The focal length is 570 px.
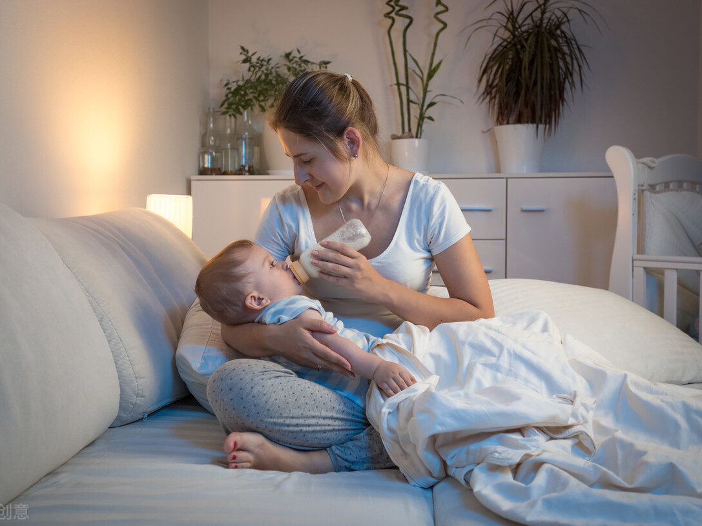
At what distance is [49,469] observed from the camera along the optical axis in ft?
2.94

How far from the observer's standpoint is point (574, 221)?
2.92 m

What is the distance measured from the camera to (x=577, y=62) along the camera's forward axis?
10.0ft

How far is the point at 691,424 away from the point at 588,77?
2.77m

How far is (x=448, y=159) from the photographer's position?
336 cm

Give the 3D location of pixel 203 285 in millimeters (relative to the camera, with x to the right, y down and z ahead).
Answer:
(-323, 49, 1250)

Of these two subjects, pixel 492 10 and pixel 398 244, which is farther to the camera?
pixel 492 10

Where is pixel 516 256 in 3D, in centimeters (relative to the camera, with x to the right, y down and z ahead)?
(85, -3, 296)

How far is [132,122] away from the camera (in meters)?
2.41

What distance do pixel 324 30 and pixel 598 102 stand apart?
1618 mm

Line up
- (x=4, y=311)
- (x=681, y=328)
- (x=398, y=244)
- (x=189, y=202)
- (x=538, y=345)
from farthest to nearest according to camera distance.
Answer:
(x=189, y=202)
(x=681, y=328)
(x=398, y=244)
(x=538, y=345)
(x=4, y=311)

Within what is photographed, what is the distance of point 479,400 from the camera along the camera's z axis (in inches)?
35.0

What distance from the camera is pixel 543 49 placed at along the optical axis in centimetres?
290

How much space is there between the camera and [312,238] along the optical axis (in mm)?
1442

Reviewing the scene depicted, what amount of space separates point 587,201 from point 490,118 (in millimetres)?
772

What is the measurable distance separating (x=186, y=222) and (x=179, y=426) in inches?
53.7

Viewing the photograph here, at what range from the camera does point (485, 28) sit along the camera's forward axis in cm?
327

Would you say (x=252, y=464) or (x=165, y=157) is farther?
(x=165, y=157)

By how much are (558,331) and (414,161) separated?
2026 mm

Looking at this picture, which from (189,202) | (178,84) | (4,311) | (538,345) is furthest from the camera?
(178,84)

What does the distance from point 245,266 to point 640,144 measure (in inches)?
110

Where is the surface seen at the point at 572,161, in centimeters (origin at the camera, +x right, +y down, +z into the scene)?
(126, -58, 327)

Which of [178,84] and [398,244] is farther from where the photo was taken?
[178,84]
